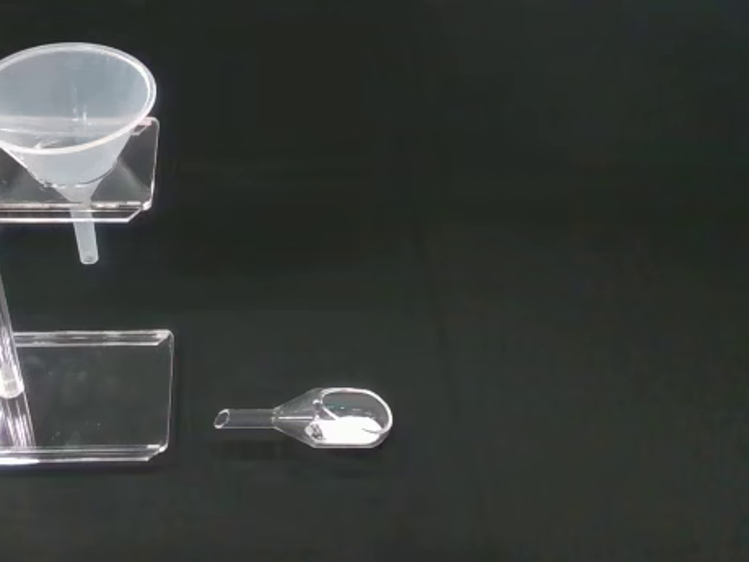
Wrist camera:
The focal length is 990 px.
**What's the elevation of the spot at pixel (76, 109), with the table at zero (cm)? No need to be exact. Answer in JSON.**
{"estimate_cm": 21}

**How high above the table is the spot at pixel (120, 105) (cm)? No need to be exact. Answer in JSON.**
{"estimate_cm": 21}

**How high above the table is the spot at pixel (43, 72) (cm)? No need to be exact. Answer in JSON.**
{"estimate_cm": 22}

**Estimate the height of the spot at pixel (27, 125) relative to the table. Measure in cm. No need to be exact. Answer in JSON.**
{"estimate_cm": 21}

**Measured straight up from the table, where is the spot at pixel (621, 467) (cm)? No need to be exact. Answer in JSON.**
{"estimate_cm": 0}

